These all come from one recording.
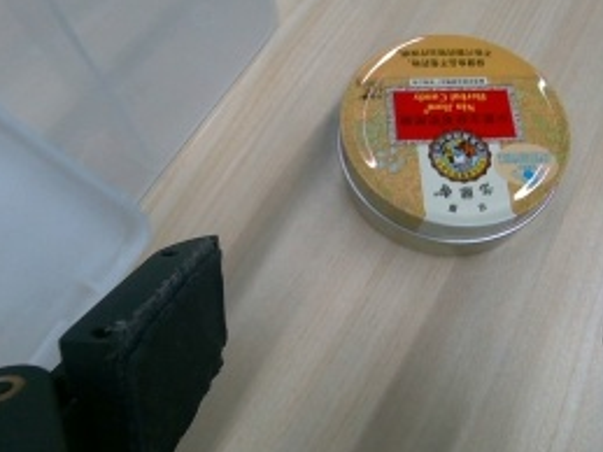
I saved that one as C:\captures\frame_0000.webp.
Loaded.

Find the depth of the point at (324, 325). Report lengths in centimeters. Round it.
About 15 cm.

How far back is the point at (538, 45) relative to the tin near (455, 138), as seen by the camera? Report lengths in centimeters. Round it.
Just about 4 cm.

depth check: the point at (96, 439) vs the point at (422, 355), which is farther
The point at (422, 355) is more distant.

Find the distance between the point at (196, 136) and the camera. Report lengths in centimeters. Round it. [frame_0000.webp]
It's 18 cm away.

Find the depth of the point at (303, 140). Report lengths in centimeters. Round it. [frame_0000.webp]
Roughly 18 cm from the viewpoint.

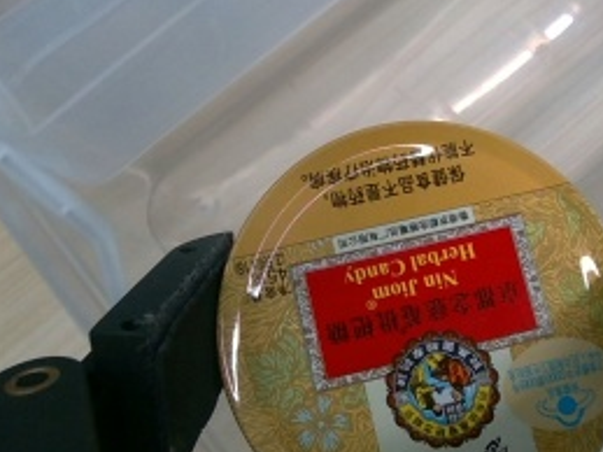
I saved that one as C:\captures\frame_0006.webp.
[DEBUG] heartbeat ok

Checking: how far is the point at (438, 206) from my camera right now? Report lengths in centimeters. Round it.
The point at (438, 206) sits about 8 cm away.

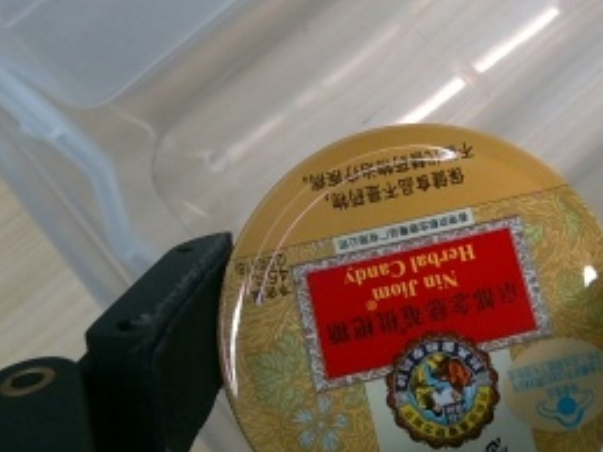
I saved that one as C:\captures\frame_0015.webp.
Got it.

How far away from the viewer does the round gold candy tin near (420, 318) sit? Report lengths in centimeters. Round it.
Close to 8 cm.

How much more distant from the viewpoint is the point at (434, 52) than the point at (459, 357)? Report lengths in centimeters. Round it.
Looks like 14 cm.

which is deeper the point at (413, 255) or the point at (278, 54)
I think the point at (278, 54).

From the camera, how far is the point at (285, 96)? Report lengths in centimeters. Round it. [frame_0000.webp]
It's 19 cm away.

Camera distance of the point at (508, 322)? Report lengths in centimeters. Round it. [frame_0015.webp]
Around 8 cm.

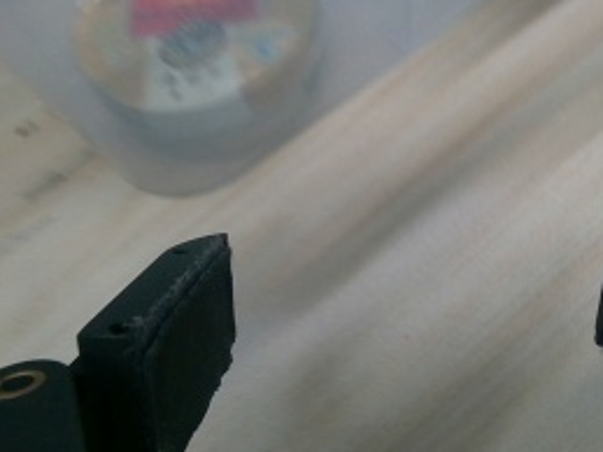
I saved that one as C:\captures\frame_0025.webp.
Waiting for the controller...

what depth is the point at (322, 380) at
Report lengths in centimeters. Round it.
The camera is 13 cm from the point at (322, 380).

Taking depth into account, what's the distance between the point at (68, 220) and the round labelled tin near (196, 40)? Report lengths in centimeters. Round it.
About 7 cm apart.

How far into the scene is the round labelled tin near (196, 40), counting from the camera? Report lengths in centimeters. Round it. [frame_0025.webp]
15 cm or so.

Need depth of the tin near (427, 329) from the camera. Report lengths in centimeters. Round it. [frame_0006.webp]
It's roughly 8 cm from the lens.

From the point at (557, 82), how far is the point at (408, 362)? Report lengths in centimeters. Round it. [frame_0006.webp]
21 cm or so.

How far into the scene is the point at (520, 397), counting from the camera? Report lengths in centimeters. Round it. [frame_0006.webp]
7 cm from the camera.

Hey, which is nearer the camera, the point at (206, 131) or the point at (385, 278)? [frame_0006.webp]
The point at (385, 278) is closer.

